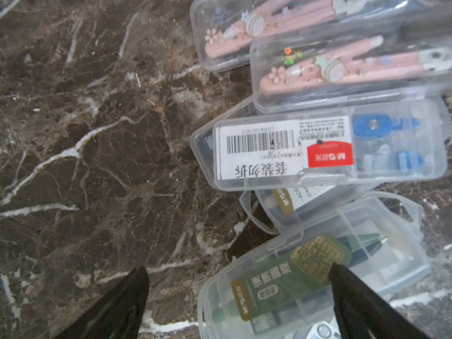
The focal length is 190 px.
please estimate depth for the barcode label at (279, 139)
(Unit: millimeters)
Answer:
109 millimeters
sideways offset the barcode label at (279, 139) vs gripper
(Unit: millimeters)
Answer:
Right: 23 millimeters
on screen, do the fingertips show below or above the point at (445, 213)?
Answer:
Below
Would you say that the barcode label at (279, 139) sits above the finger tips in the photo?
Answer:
Yes
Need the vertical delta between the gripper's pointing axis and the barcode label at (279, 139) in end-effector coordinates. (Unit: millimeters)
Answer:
Up: 53 millimeters
